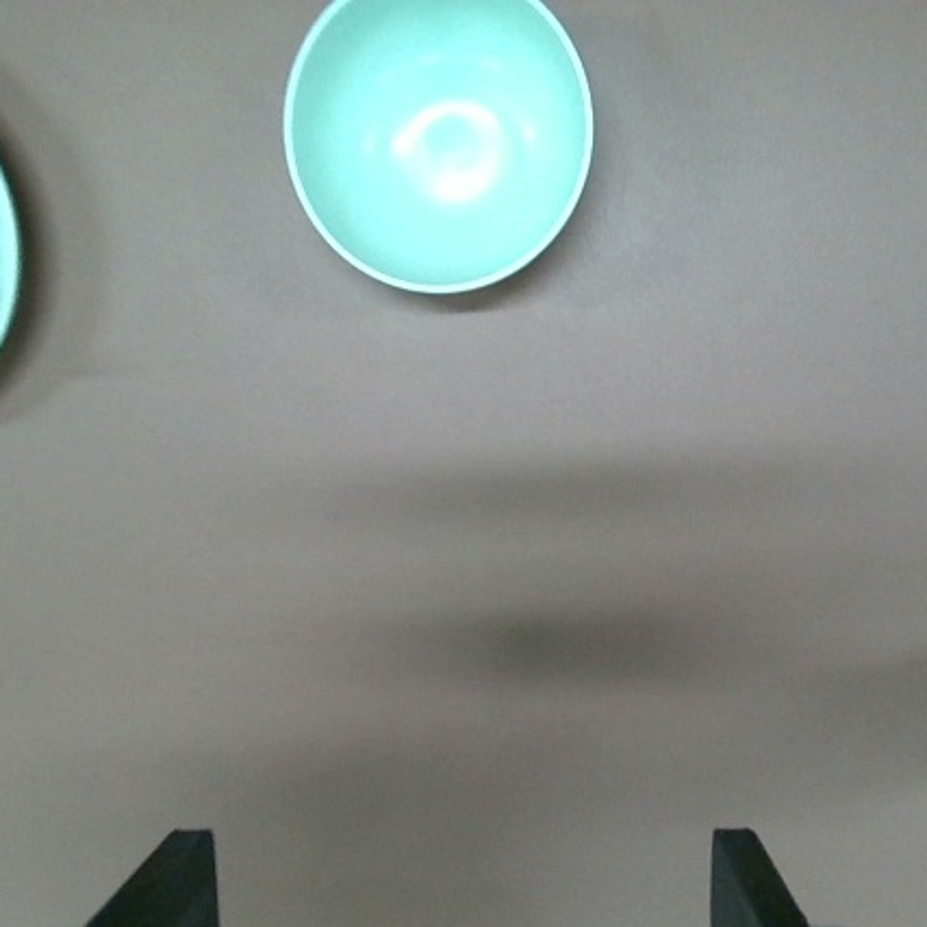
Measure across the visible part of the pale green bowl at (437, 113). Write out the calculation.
True size ≈ 13.4 cm
Opposite edges: (285, 146), (591, 146)
Size in pixels = 591 − 285 = 306 px
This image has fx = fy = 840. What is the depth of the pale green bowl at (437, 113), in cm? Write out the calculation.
Depth = focal length × true size ÷ size in pixels = 840 × 13.4 ÷ 306 = 36.8 cm
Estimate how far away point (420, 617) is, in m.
0.467
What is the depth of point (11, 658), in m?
0.482
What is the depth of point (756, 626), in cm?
46.2
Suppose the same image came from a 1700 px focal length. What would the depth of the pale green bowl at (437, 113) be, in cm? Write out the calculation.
Depth = focal length × true size ÷ size in pixels = 1700 × 13.4 ÷ 306 = 74.4 cm
